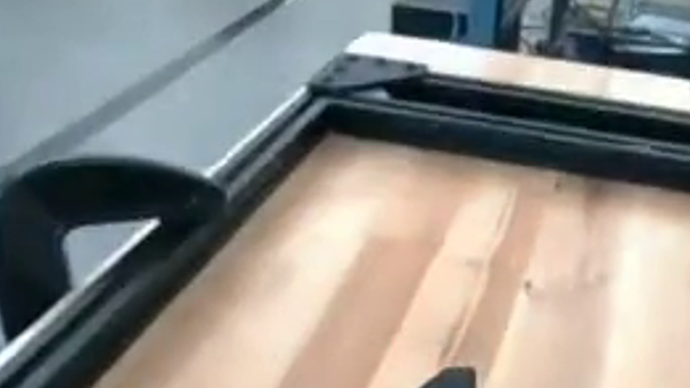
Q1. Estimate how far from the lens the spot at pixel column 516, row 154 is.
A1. That's 19.4 inches.

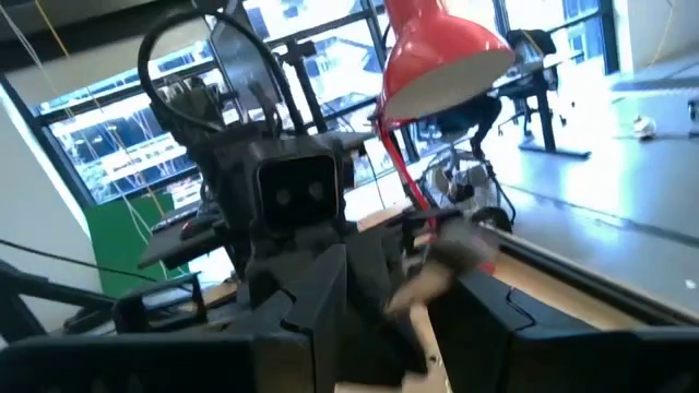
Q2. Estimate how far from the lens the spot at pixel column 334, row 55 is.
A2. That's 132.6 inches.

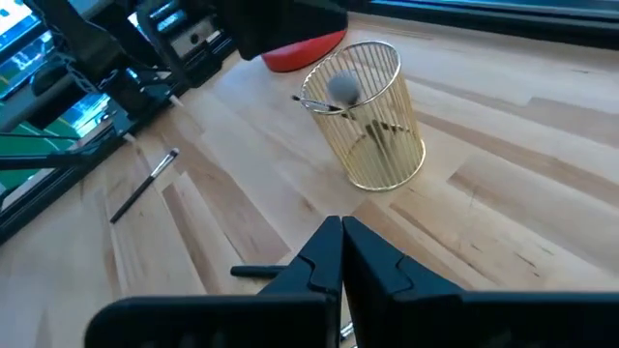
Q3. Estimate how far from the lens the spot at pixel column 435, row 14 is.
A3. That's 15.4 inches.

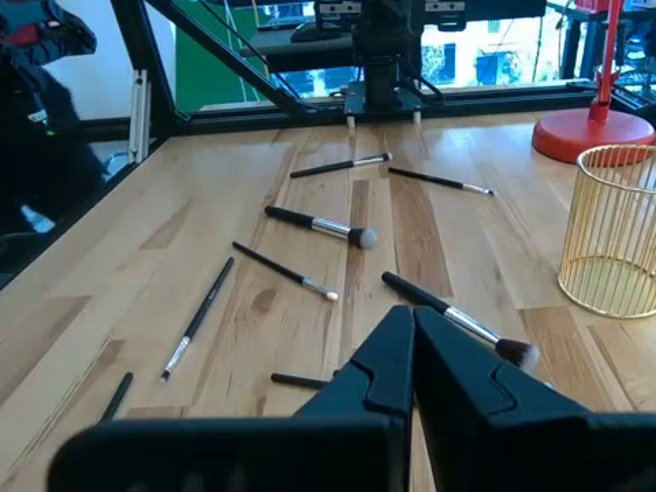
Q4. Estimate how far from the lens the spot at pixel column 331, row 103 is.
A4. That's 30.4 inches.

